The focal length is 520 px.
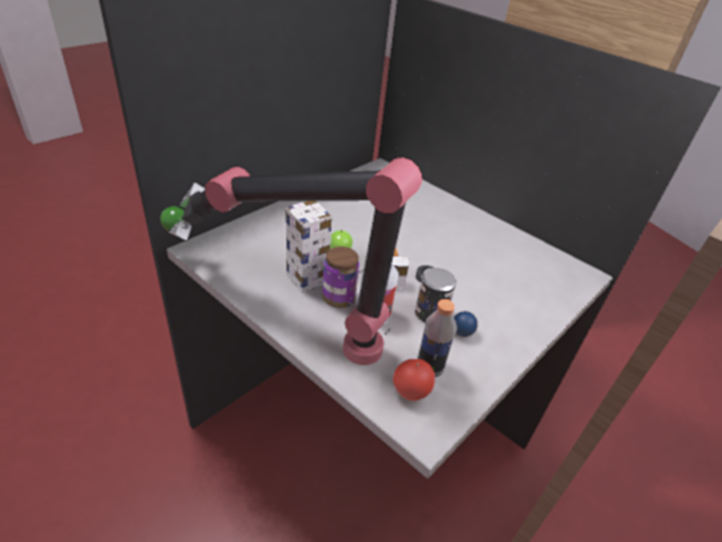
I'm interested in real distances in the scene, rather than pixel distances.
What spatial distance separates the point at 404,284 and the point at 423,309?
0.12 m

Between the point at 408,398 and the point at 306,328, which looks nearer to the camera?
the point at 408,398

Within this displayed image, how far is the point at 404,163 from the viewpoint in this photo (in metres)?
0.81

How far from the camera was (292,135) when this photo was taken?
1.46 meters

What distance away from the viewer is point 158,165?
1.19 meters

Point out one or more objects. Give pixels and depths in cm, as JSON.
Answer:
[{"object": "can", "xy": [433, 292], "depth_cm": 108.5}, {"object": "jar", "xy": [340, 277], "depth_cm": 109.8}, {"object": "bottle", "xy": [439, 337], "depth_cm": 95.8}, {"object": "box", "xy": [306, 244], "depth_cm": 111.0}]

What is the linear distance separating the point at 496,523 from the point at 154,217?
1366mm

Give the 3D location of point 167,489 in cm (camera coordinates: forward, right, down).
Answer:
(161.5, -60.9, 68.7)

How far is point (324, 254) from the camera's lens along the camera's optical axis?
3.808 feet

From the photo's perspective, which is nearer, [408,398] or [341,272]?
[408,398]

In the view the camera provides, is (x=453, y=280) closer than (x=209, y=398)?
Yes

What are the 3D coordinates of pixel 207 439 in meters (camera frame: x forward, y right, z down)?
(1.763, -0.525, 0.578)

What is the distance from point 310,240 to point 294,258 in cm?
7.6

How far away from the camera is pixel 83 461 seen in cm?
166.2

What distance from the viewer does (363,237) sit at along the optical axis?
1.38 metres

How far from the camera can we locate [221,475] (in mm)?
1665

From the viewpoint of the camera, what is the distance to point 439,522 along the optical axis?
160.9cm

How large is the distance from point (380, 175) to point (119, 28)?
614mm
